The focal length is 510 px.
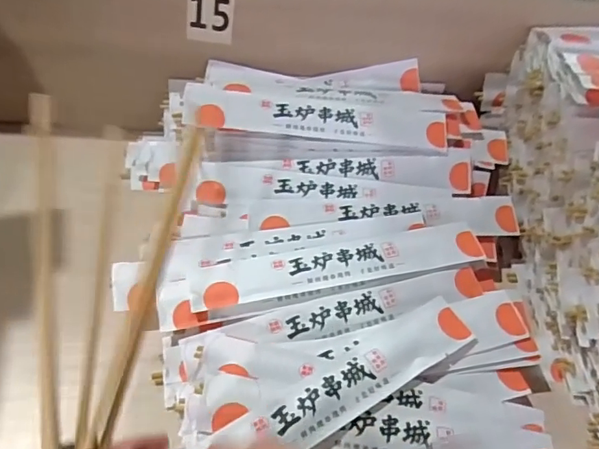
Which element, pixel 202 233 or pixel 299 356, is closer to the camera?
pixel 299 356

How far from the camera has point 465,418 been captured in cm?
40.7

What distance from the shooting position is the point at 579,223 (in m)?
0.481

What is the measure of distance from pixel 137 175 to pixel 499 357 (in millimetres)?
423

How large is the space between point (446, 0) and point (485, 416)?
1.421ft

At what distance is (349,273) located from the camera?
471mm

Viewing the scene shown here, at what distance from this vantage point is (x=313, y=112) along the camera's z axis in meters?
0.536

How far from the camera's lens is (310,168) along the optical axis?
1.783 feet

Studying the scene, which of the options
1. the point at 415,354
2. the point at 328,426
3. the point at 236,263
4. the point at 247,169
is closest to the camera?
the point at 328,426

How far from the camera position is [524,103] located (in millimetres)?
576

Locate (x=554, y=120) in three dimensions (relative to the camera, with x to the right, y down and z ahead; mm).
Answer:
(252, -103, 521)

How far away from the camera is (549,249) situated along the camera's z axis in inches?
19.79

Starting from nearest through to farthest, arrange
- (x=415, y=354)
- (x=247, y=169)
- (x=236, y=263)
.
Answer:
(x=415, y=354) → (x=236, y=263) → (x=247, y=169)

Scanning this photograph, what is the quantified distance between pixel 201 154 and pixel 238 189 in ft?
0.226

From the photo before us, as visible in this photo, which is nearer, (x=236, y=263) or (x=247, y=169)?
(x=236, y=263)

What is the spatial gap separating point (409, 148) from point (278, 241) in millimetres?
175

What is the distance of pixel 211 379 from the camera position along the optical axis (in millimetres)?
391

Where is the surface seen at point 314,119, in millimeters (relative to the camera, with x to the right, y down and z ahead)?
(15, -109, 535)

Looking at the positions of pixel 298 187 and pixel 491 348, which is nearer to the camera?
pixel 491 348

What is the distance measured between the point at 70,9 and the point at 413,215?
429 millimetres

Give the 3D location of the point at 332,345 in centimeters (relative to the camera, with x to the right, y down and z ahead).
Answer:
(2.7, 10.2, 43.0)

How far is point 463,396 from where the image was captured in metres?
0.416

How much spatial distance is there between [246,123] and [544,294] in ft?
1.116
